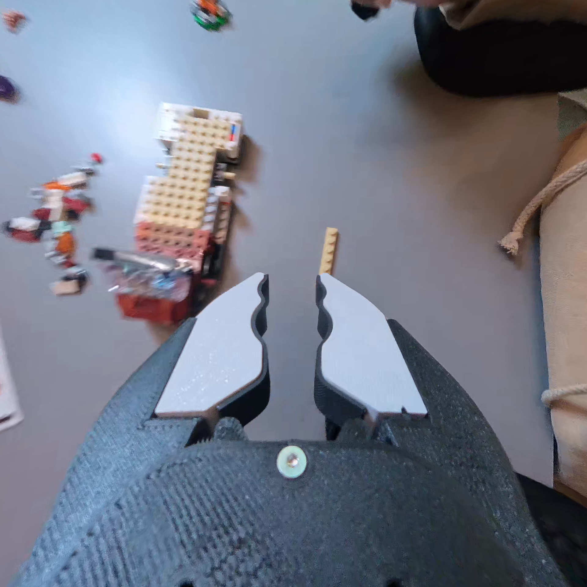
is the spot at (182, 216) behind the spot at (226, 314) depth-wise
yes
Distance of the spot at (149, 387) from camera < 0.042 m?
no
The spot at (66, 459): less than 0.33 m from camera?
yes
